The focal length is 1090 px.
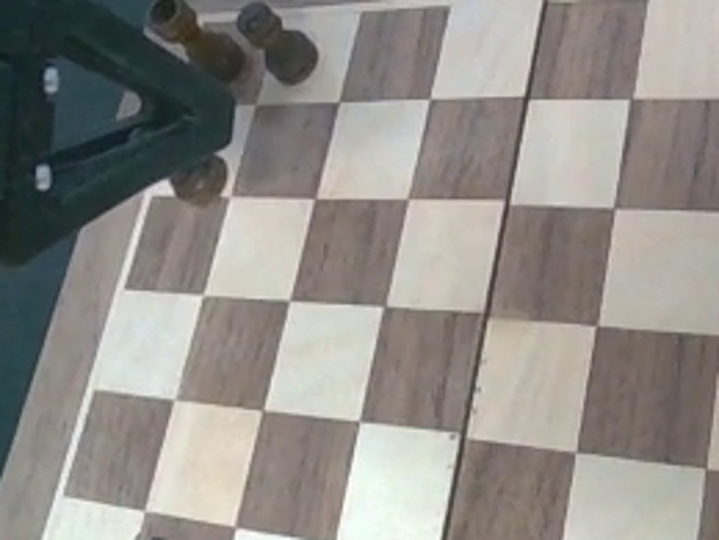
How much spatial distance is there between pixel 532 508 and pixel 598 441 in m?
0.022

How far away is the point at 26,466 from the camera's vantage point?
1.062 feet

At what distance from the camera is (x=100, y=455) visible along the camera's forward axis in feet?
1.026

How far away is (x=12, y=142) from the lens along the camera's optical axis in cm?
21.4

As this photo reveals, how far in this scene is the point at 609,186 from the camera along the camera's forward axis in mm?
267

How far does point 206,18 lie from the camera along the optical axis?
35.6 centimetres

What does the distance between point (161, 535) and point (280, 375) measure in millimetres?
52

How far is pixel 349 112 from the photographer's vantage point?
0.314 m

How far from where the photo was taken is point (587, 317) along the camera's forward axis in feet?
0.847

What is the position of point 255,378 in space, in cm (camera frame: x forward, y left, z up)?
(29.7, 2.7, -2.9)

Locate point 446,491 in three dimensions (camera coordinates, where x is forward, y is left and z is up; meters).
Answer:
(0.260, -0.021, -0.053)

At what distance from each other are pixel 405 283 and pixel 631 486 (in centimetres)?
8.0

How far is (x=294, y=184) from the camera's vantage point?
1.030 ft

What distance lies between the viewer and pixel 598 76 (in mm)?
280

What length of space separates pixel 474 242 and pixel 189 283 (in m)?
0.089

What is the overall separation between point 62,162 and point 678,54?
158 millimetres

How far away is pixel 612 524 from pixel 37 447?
0.566 ft

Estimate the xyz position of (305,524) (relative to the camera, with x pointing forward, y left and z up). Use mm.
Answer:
(274, 13, -63)
